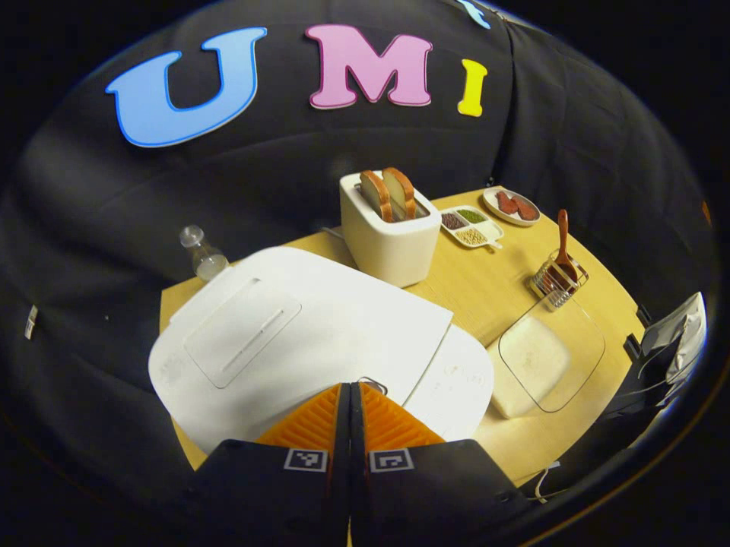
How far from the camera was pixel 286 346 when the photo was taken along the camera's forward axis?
0.18 meters

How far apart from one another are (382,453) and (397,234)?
343mm

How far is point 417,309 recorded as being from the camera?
0.21 m

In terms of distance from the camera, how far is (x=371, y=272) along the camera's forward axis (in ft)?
1.53

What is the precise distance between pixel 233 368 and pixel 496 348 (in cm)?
32.3

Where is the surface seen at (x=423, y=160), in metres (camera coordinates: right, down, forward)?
(0.183, -0.392, 0.660)

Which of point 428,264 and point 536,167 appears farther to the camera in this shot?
point 536,167

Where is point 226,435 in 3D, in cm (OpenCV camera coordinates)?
(-10.0, 13.7, 11.9)

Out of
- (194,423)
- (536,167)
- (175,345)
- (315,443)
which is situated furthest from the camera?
(536,167)

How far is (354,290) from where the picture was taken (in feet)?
0.74

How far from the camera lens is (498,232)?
612mm

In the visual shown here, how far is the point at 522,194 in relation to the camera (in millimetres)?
891

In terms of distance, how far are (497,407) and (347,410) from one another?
0.33 m

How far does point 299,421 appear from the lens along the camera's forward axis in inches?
3.58

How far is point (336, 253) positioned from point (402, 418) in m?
0.52

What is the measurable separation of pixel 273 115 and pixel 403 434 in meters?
0.55

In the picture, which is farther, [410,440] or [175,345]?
[175,345]

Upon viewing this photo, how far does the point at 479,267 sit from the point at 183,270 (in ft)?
2.35

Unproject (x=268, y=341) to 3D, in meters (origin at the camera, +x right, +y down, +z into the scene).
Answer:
(-0.081, 0.065, 0.187)

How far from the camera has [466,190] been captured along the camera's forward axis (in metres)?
0.89

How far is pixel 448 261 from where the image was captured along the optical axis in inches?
21.54

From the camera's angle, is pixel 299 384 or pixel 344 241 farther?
pixel 344 241

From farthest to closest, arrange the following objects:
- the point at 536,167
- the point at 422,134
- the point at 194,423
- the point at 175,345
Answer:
the point at 536,167, the point at 422,134, the point at 175,345, the point at 194,423
